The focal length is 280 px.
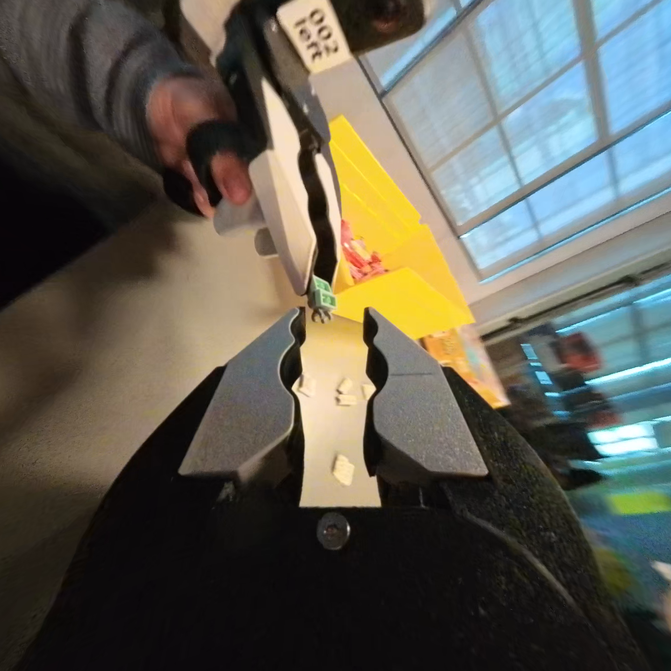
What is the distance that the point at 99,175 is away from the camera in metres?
0.175

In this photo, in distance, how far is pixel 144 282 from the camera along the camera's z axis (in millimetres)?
164

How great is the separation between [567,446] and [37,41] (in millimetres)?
4258

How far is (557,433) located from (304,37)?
4.127 metres

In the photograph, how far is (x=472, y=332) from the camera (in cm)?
67.9

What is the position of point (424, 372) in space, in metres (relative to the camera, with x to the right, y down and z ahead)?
(0.029, 0.012, 0.092)

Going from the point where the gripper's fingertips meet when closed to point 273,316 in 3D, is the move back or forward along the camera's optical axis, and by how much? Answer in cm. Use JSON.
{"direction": "forward", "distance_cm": 8.8}

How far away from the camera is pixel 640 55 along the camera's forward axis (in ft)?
6.809

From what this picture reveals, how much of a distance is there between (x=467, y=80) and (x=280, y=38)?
299.5 centimetres

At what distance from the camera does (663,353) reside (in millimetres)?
4080

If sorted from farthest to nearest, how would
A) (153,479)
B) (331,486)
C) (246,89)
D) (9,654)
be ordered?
(331,486)
(246,89)
(9,654)
(153,479)

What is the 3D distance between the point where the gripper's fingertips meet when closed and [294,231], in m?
0.046

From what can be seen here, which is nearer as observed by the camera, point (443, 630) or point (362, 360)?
point (443, 630)

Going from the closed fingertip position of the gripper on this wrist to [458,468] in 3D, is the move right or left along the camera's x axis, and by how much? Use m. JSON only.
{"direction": "right", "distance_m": 0.028}

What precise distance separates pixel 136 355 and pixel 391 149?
2986 mm

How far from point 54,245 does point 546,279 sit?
12.939ft

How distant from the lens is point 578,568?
0.049m

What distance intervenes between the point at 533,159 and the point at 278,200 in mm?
3440

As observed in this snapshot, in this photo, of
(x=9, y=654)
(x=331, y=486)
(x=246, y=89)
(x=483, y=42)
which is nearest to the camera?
(x=9, y=654)

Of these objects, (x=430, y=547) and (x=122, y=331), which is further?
(x=122, y=331)

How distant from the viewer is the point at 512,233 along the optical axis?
10.100 ft

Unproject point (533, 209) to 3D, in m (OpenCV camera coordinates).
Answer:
(2.030, -1.291, 2.892)

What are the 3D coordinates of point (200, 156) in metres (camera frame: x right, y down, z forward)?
(-0.068, -0.091, 0.142)

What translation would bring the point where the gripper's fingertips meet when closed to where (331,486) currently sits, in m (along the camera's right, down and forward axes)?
(-0.002, 0.125, 0.055)

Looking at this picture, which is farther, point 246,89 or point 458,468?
point 246,89

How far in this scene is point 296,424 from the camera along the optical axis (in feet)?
0.245

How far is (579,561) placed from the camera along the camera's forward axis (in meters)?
0.049
